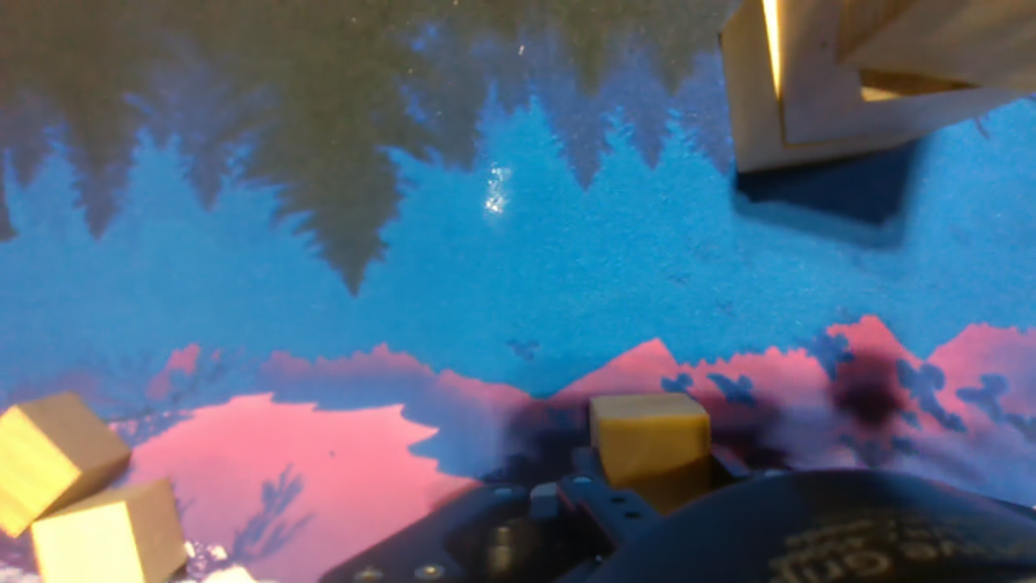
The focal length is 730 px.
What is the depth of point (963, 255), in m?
0.260
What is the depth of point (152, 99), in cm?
25.6
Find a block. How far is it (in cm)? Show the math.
Position in the image: (62, 452)
Opposite edges: (19, 404), (72, 501)
Apparent span = sqrt((72 - 19)^2 + (501 - 404)^2) = 111 px
True span: about 3.4 cm
Distance from the camera = focal length * true span / apparent span = 730 * 3.4 / 111 = 22.4 cm
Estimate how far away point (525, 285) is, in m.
0.258
